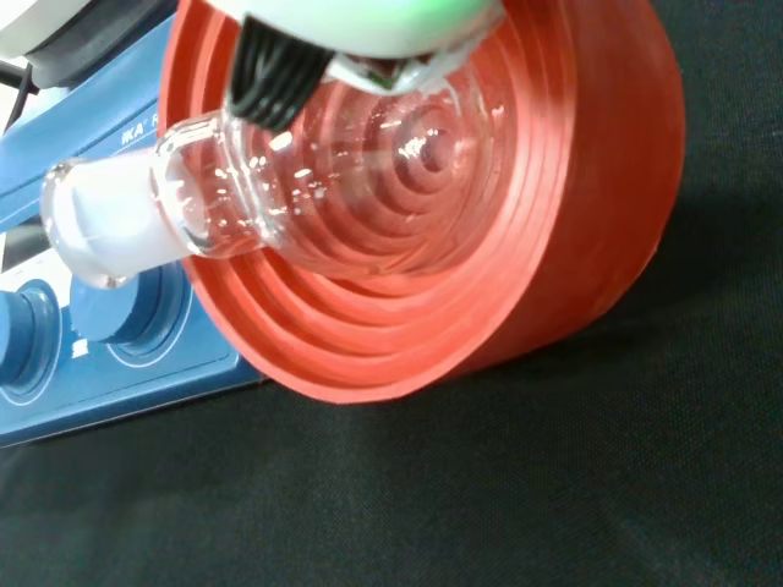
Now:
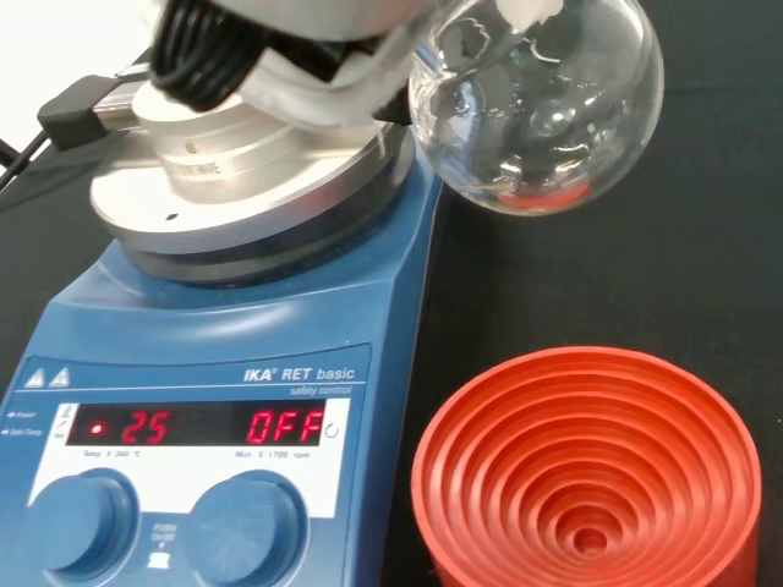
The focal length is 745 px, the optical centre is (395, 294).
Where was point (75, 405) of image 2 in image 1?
[5, 233]
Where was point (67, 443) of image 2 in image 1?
[4, 269]
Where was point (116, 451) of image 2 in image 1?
[35, 262]
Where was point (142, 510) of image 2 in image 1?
[60, 307]
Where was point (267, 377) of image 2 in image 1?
[140, 131]
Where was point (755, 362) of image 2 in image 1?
out of view
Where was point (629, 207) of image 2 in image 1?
out of view
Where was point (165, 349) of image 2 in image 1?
[62, 147]
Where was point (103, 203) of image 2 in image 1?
out of view
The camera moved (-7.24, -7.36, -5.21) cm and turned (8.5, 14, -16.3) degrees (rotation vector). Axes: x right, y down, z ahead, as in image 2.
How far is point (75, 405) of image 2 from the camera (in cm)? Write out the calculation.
Same point in image 1: (5, 233)
Lens distortion: small
Without the rotation = (5, 233) rotated by (-8.5, -14, 16.3) degrees = (-232, 188)
Shift in x = -232 - 75 = -307 px
Pixels from centre = -232 - 395 = -627 px
Depth = (focal length * move right - pixels from centre * move ahead) / shift = (745 * (-7.24) - (-627) * (-5.21)) / (-307) = (-5393.8 - 3266.67) / (-307) = -8660.47 / (-307) = 28.2 cm
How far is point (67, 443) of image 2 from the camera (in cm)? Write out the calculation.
Same point in image 1: (4, 269)
Lens distortion: small
Without the rotation = (4, 269) rotated by (-8.5, -14, 16.3) degrees = (-251, 227)
Shift in x = -251 - 67 = -318 px
Pixels from centre = -251 - 395 = -646 px
Depth = (focal length * move right - pixels from centre * move ahead) / shift = (745 * (-7.24) - (-646) * (-5.21)) / (-318) = (-5393.8 - 3365.66) / (-318) = -8759.46 / (-318) = 27.5 cm
